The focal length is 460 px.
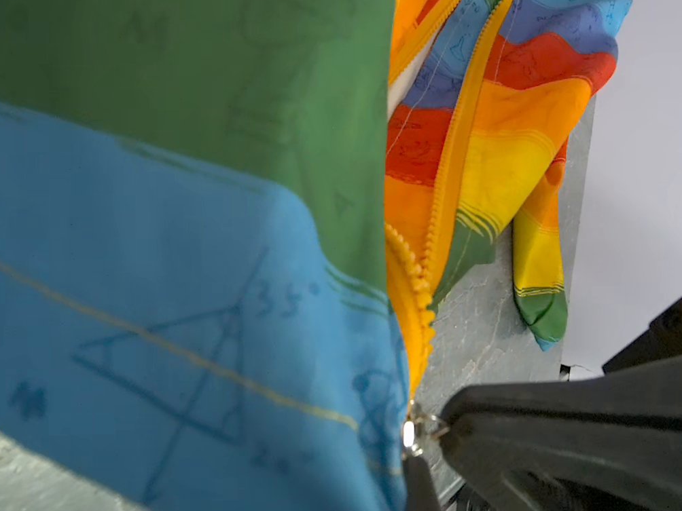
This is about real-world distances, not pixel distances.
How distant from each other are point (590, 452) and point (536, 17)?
13.19 inches

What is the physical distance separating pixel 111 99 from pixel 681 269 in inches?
30.21

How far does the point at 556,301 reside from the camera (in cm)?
46.8

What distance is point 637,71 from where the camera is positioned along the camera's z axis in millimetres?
644

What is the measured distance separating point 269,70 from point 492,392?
8.1 cm

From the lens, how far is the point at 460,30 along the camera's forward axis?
24.0 centimetres

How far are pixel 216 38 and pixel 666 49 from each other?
0.786 m

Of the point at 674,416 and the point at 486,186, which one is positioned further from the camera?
the point at 486,186

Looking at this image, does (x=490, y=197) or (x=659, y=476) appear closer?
(x=659, y=476)

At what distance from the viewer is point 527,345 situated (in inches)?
19.82

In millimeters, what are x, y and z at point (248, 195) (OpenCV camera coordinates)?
(-13, -8, 67)

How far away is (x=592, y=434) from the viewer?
0.098m

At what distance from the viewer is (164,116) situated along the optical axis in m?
0.068

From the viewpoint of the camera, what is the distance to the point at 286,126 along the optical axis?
0.070 m

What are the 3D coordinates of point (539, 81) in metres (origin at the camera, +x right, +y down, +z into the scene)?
(0.143, -0.117, 0.312)

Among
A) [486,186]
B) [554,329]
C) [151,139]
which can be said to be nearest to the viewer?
[151,139]

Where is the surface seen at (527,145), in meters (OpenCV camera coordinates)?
(0.126, -0.069, 0.295)

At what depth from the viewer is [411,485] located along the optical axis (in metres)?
0.074

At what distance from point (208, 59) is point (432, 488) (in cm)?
7.3

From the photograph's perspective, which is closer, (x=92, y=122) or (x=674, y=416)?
(x=92, y=122)

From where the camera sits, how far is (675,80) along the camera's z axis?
0.617 meters

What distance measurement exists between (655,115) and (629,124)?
0.036m

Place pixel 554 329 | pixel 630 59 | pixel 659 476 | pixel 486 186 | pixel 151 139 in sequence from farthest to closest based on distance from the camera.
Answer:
pixel 630 59, pixel 554 329, pixel 486 186, pixel 659 476, pixel 151 139
